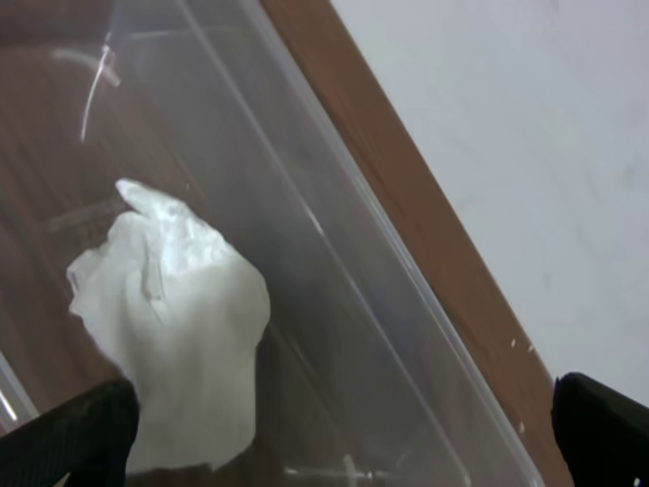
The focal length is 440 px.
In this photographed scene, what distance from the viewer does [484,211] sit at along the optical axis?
13.84 inches

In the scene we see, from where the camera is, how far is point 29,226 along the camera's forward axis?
0.192m

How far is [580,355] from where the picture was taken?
345 millimetres

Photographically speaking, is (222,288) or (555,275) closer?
(222,288)

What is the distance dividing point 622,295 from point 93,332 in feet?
1.095

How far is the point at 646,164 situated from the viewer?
267mm

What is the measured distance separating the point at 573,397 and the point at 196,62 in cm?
24.2

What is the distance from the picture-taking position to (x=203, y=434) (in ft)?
0.612

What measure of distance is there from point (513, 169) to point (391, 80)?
0.124 m

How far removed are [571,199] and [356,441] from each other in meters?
0.221

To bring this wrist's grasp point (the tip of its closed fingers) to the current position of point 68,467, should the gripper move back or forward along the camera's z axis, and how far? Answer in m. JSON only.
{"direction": "back", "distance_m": 0.019}

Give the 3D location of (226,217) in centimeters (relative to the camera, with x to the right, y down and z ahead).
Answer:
(-5.4, -1.5, 24.9)

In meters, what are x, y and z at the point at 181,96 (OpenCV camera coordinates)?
(-0.078, -0.081, 0.245)

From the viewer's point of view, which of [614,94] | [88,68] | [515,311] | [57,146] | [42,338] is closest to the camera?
[42,338]

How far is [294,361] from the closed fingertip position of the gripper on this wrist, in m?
0.151

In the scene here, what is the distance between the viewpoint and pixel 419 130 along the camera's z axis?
1.197ft

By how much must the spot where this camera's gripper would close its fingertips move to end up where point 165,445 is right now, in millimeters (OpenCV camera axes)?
(-69, 50, 89)

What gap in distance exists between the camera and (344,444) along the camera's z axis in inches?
9.42

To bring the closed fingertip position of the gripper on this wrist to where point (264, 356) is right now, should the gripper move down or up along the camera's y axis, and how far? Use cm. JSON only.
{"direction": "down", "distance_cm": 2.5}

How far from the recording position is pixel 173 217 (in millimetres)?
206

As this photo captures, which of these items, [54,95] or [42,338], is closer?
[42,338]

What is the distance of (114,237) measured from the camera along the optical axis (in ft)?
0.655

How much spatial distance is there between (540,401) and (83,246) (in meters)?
0.351

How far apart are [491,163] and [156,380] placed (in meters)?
0.276

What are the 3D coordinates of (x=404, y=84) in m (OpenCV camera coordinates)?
(0.066, -0.131, 0.358)

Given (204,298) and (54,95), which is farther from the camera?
(54,95)

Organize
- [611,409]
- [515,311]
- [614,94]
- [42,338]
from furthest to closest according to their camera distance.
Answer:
[515,311] → [614,94] → [42,338] → [611,409]
